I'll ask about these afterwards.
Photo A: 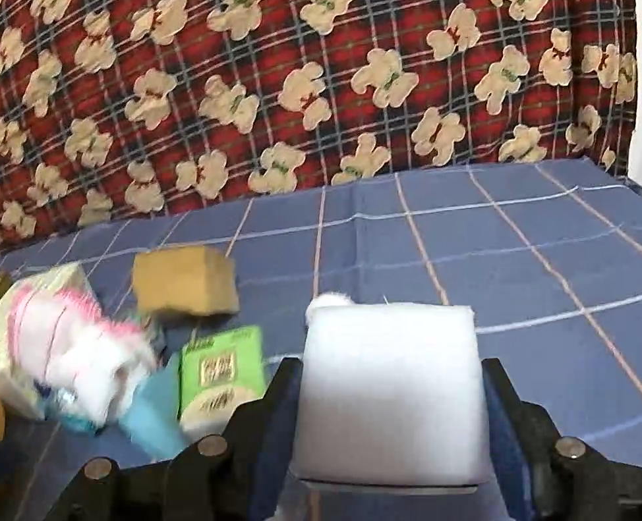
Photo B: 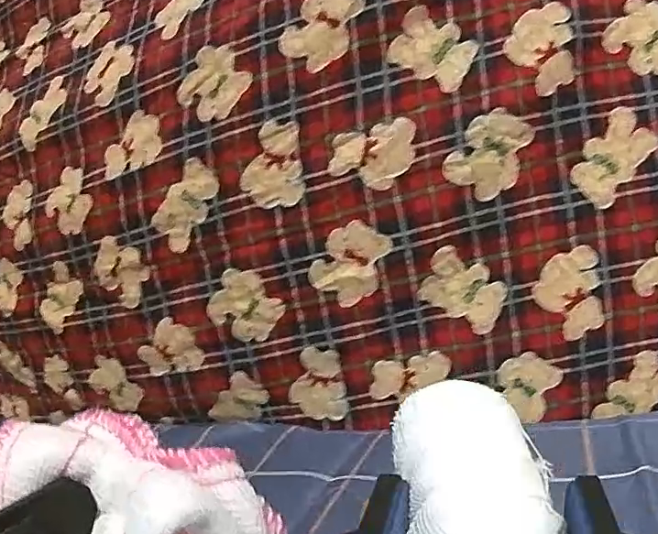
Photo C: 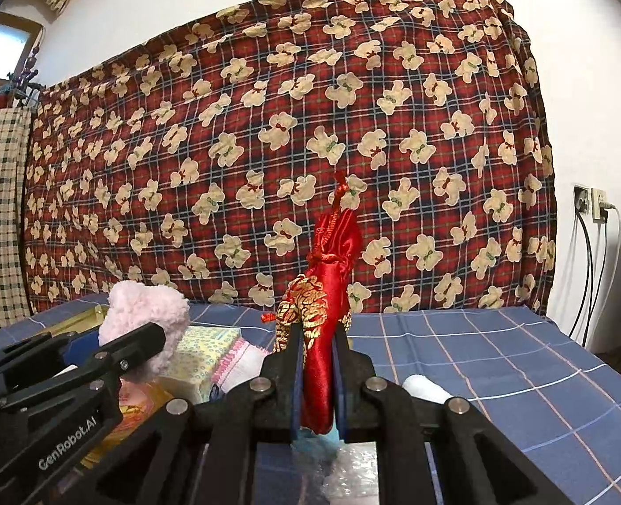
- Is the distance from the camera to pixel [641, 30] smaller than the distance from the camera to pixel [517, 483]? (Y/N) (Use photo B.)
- N
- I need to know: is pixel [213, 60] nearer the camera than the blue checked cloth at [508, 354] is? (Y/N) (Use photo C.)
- N
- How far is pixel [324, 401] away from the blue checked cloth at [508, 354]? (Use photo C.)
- Around 37.1 centimeters.
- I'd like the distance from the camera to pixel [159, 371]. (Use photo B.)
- I'd say 57.0 centimeters.
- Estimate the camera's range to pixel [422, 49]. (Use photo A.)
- It's about 40.7 centimeters away.
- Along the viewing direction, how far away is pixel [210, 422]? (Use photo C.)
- 6.4 centimeters or so.
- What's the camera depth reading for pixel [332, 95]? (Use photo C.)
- Maybe 45.8 centimeters.
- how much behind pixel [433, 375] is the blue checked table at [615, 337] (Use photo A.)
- 9.0 centimeters, approximately.
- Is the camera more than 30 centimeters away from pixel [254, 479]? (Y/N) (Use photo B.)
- Y
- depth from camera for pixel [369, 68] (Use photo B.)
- That's 45.9 centimeters.
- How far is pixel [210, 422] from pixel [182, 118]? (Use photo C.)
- Looks like 62.7 centimeters.
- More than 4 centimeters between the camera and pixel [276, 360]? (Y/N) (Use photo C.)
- Y
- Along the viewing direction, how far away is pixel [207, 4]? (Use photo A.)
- 37.9 centimeters from the camera.
